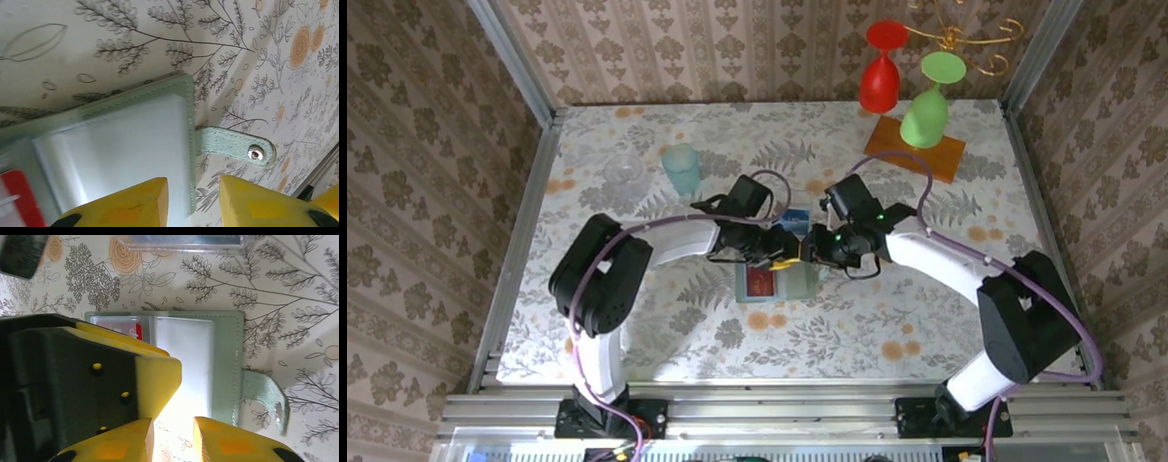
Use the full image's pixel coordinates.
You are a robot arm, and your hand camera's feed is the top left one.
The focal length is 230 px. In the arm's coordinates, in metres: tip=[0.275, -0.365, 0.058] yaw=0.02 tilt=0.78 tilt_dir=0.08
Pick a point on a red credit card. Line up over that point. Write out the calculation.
Red credit card: pixel (17, 206)
Spot straight below the gripper: (147, 153)
Error right in the picture ≈ -0.054 m
Error up in the picture ≈ 0.009 m, after correcting for the viewing angle (in raw pixels, the point is below the landing spot)
Picture right, in the arm's axes = (cos(yaw), sin(yaw)) = (cos(0.02), sin(0.02)) = (1.000, 0.020)
Picture up, in the arm's axes = (-sin(yaw), cos(yaw)) = (-0.020, 1.000)
Move = error right * picture right + error up * picture up = -0.054 * (1.000, 0.020) + 0.009 * (-0.020, 1.000) = (-0.054, 0.008) m
Target = tip + move = (0.275, -0.365) + (-0.054, 0.008) = (0.221, -0.357) m
Distance to move = sqrt((-0.054)^2 + 0.008^2) = 0.055 m
Lined up to begin with (within 0.02 m)? 0.055 >= 0.02, so no
